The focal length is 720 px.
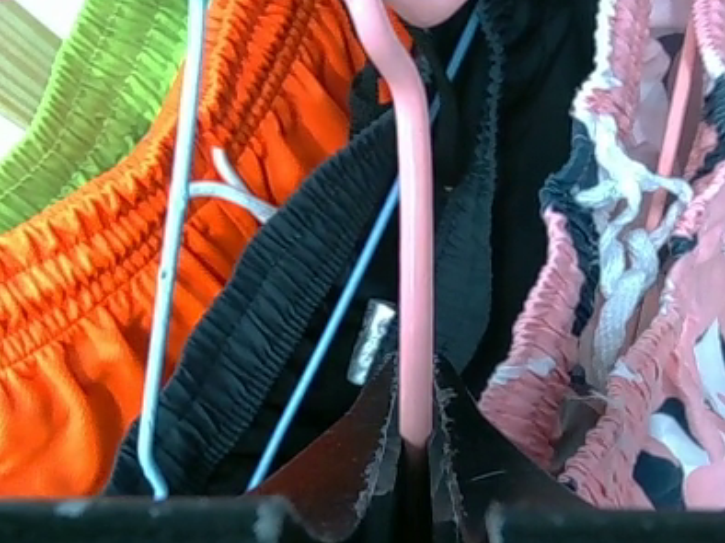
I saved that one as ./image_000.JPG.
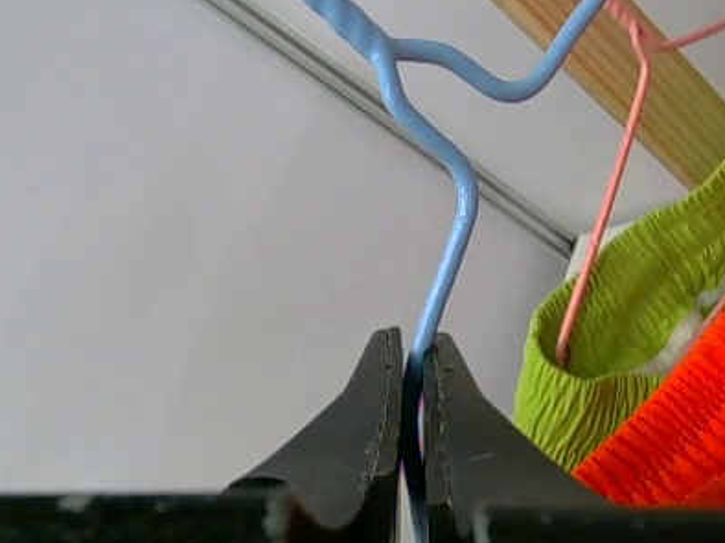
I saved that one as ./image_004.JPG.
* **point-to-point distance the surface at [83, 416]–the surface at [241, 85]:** 0.463 m
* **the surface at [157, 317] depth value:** 0.878 m
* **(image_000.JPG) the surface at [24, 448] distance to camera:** 0.279 m
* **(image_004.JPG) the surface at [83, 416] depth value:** 0.821 m
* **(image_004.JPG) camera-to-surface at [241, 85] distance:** 0.978 m
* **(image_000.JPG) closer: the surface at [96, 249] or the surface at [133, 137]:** the surface at [96, 249]
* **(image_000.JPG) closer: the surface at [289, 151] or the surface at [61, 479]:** the surface at [61, 479]
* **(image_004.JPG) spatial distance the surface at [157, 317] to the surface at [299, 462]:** 0.825 m
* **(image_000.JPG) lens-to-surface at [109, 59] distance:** 0.349 m
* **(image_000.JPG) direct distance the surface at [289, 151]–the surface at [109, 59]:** 0.090 m
